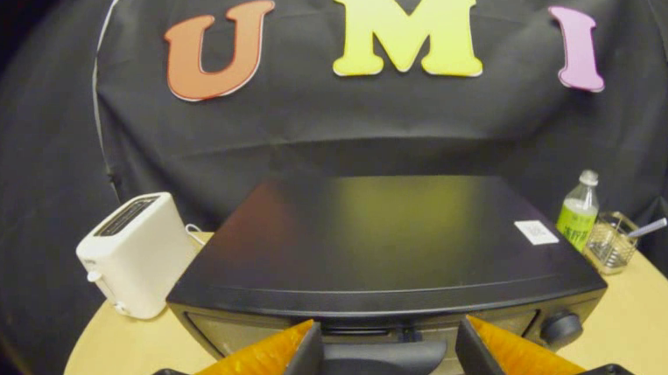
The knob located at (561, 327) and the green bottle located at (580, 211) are 28.5 cm apart.
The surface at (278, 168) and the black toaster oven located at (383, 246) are 50.1 cm apart.
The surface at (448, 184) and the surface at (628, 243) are 42.0 cm apart.
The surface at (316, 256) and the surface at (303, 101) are 49.5 cm apart.
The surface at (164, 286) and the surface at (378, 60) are 66.5 cm apart.
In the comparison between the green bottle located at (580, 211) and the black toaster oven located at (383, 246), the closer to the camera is the black toaster oven.
